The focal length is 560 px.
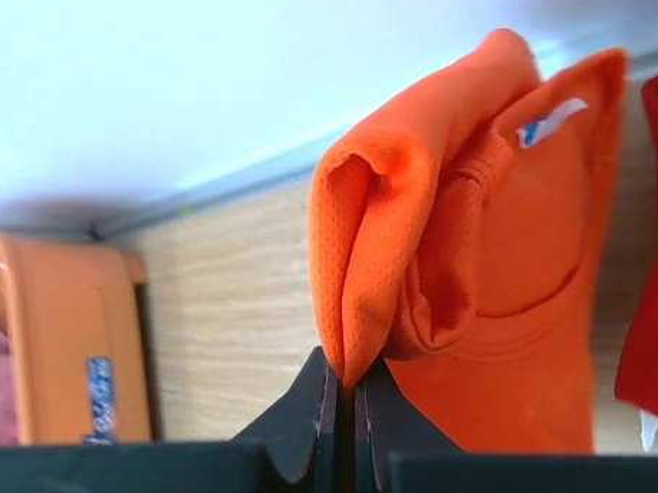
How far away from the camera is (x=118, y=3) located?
0.260m

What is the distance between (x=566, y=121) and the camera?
0.730 feet

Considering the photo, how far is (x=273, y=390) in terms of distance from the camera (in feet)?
1.809

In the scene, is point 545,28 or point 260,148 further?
point 260,148

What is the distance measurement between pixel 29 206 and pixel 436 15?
61.7 cm

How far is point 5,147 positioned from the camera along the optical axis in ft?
1.531

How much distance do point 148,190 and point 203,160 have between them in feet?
0.512

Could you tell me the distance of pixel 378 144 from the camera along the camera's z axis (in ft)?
0.367

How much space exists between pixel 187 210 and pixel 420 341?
1.893ft

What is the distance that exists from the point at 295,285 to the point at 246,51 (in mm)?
257

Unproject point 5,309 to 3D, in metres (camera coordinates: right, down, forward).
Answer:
(-0.462, 0.091, 0.819)

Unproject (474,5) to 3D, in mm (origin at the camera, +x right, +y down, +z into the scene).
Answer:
(69, -114, 270)

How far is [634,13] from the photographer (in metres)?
0.282

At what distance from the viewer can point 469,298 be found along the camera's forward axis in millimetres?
149

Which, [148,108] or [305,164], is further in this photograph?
[305,164]

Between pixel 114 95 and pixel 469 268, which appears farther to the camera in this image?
pixel 114 95

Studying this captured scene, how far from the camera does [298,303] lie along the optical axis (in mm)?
524
